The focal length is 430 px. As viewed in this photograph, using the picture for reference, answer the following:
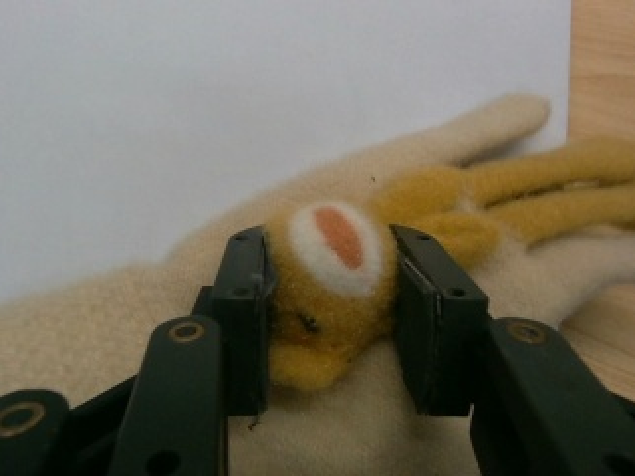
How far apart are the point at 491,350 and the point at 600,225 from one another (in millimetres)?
113

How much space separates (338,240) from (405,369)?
30 mm

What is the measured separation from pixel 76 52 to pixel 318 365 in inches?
6.72

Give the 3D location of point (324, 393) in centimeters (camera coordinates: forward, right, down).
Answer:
(9.4, 0.1, 3.4)

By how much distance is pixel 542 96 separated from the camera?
0.21 meters

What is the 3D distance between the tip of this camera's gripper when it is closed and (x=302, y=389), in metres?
0.03

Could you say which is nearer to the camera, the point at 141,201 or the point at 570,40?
the point at 141,201

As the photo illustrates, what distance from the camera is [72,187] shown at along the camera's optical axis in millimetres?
150

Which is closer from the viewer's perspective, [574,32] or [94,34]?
[94,34]

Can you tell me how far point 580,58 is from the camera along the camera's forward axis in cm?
23.3

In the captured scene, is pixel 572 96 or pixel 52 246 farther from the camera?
pixel 572 96

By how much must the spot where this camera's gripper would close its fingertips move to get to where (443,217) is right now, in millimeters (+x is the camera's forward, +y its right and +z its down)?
(17, 35, -15)

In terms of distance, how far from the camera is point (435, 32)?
0.730ft

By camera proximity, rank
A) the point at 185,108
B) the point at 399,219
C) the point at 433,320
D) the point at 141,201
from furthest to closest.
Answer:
the point at 185,108 > the point at 141,201 > the point at 399,219 > the point at 433,320

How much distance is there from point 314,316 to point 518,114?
14.4cm

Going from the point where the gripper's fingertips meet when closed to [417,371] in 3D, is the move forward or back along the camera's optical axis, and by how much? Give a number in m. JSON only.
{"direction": "back", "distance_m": 0.029}

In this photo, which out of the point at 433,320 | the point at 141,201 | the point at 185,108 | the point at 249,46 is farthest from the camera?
the point at 249,46

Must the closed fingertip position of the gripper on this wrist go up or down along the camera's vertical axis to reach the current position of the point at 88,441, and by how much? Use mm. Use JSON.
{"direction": "down", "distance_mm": 21}

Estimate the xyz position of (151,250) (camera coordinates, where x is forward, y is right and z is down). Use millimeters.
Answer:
(146, -58, 4)

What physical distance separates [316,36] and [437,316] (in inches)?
6.72

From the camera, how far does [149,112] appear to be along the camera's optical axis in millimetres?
170

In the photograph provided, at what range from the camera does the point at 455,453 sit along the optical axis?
9.3cm

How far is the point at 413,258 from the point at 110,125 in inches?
5.27

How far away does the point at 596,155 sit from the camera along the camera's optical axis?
0.539 ft

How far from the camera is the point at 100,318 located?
10.1 cm

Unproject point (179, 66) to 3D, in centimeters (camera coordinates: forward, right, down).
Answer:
(18.3, -6.0, -7.4)

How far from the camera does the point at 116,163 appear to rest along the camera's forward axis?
0.517 ft
